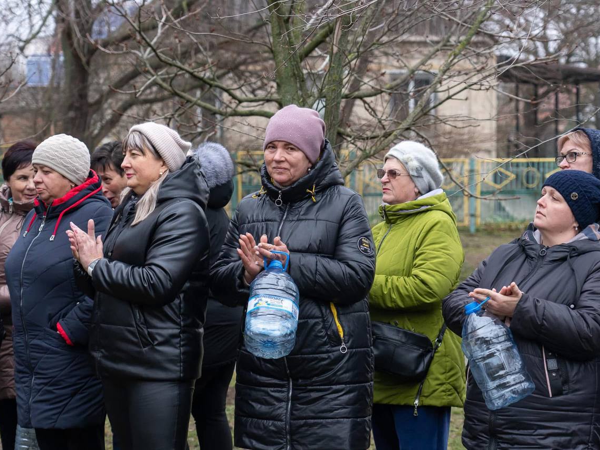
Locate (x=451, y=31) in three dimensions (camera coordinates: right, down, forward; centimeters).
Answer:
(122, -156, 575)

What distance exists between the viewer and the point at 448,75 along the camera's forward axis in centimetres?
518

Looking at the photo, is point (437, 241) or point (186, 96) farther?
point (186, 96)

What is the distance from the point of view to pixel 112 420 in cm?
318

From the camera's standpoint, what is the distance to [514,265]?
2.98 metres

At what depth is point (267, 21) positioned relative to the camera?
18.1 feet

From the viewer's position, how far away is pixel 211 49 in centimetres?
973

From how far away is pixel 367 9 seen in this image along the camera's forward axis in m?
4.87

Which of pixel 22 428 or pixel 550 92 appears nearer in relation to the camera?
pixel 22 428

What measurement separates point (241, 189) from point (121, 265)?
1272cm

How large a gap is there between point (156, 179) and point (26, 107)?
37.0 feet

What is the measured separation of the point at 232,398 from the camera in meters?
6.48

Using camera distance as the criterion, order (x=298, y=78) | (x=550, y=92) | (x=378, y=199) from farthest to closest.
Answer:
1. (x=378, y=199)
2. (x=550, y=92)
3. (x=298, y=78)

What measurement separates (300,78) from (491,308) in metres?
2.85

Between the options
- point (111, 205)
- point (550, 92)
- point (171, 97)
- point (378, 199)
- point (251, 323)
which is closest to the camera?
point (251, 323)

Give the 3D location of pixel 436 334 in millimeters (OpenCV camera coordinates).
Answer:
(681, 545, 3563)

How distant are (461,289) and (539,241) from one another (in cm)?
39

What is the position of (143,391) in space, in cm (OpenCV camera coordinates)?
(-66, 71, 304)

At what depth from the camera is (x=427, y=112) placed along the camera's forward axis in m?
5.37

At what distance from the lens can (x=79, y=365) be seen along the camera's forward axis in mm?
3504

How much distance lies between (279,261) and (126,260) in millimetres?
696

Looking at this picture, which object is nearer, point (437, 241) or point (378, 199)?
point (437, 241)

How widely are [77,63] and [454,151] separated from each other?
281 inches
